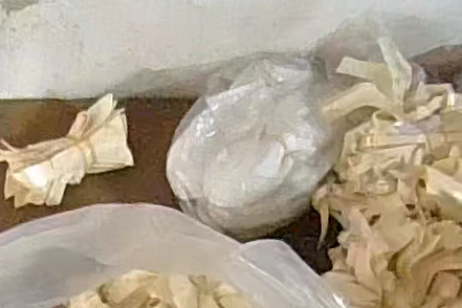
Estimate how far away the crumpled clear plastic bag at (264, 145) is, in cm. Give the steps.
Edges: (255, 56), (255, 238)
Physical size ~ 23.5 cm
Size in the image = 238 - 56 = 182 px
Focal length ~ 640 px
Distance = focal length * physical size / size in the image = 640 * 23.5 / 182 = 82.6 cm
